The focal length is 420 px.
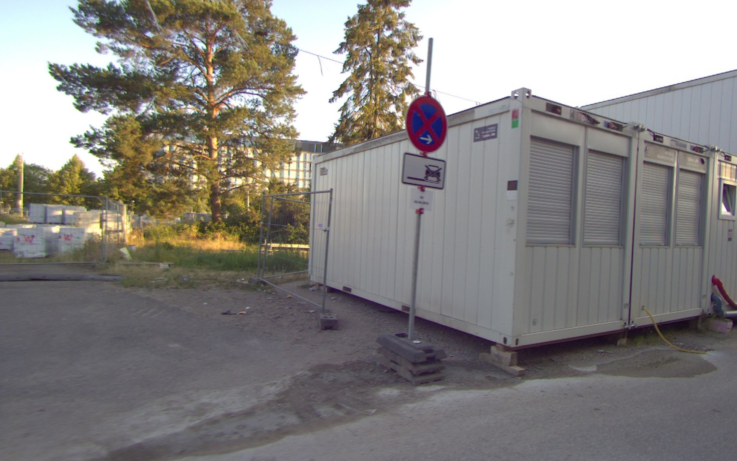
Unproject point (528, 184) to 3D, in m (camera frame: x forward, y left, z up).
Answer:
(4.84, -1.86, 0.51)

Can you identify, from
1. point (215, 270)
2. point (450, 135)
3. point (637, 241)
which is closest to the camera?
point (450, 135)

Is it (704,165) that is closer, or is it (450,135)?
(450,135)

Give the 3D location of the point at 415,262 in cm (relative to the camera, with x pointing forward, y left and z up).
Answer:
(515, -58, -38)

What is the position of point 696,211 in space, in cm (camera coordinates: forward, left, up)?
(709, -565, 32)

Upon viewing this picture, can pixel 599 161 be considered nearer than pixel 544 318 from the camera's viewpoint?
No

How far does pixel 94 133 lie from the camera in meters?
21.9

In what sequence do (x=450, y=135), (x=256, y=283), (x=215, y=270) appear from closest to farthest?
1. (x=450, y=135)
2. (x=256, y=283)
3. (x=215, y=270)

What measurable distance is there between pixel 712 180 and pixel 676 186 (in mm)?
1239

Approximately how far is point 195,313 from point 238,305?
0.83 metres

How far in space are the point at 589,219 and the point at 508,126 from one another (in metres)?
1.90

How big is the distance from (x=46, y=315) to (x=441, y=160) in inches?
228

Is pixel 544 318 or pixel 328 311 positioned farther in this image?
pixel 328 311

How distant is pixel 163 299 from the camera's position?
7423mm

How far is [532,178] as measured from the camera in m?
4.89

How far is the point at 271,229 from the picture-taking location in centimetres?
2458

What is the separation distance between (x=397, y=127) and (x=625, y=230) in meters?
3.91

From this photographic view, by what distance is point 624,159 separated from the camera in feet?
19.2

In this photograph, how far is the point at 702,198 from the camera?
277 inches

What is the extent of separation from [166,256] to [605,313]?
1349cm

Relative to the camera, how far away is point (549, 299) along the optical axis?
5041 millimetres

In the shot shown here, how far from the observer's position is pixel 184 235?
23562 millimetres

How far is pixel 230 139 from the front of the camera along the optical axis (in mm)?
28277
